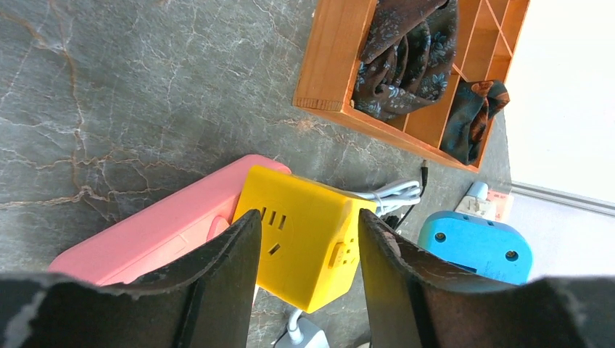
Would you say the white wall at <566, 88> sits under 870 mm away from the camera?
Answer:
Yes
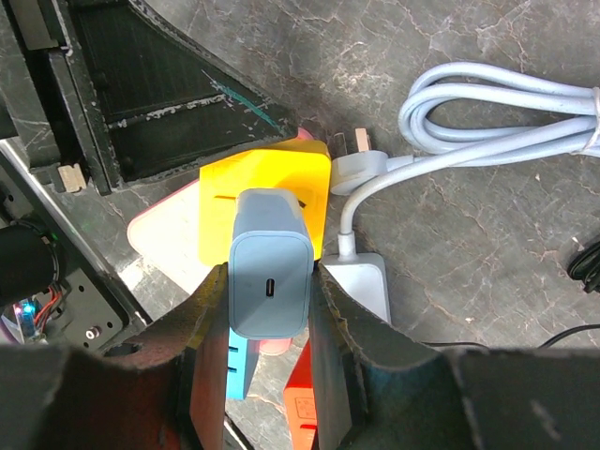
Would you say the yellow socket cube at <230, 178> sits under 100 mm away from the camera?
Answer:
No
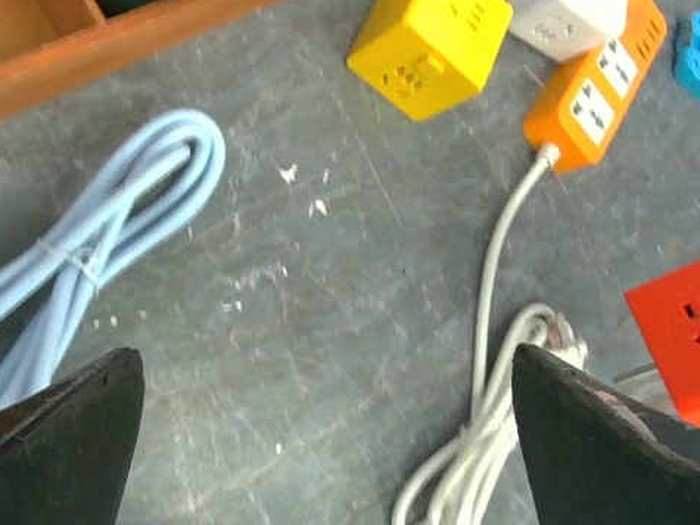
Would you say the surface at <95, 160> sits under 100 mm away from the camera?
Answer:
No
